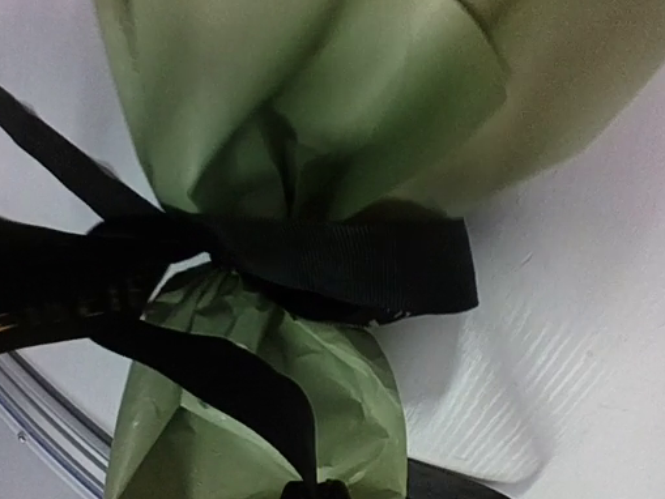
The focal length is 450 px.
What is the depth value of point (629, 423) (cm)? 14.7 cm
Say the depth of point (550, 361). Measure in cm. 15.4 cm
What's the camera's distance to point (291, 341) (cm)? 13.9 cm
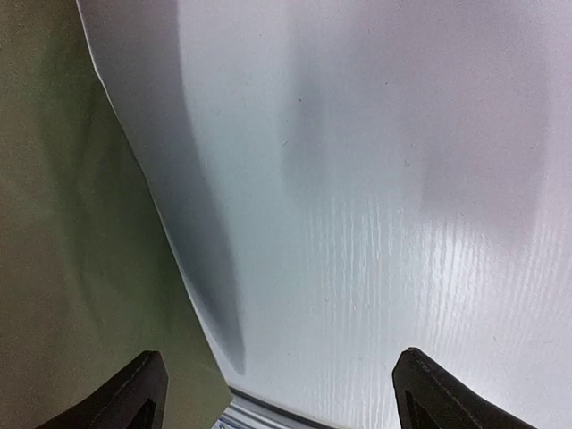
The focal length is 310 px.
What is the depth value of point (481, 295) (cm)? 14.0 cm
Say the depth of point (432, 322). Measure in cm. 16.2 cm
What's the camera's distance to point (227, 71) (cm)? 17.8 cm
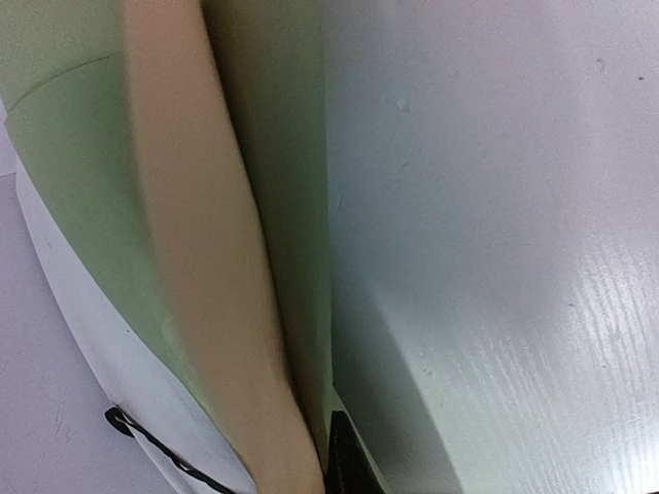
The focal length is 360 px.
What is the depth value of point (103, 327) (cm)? 37.3 cm
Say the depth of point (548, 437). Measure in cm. 11.1 cm
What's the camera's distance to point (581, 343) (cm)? 9.6 cm
